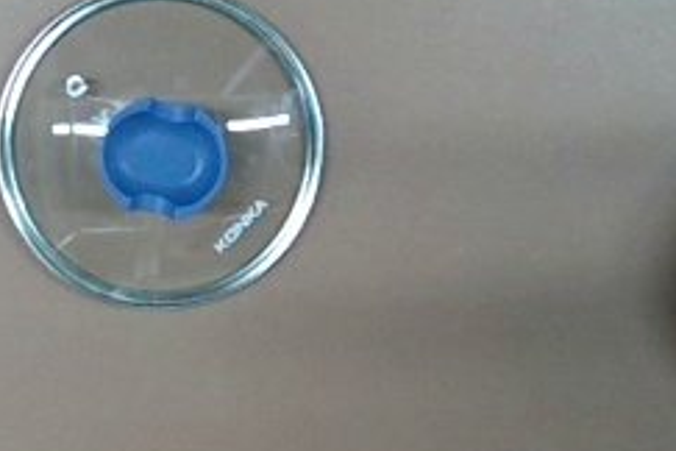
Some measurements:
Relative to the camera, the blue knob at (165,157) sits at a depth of 51.7 cm.
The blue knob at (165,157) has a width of 6.0 cm.
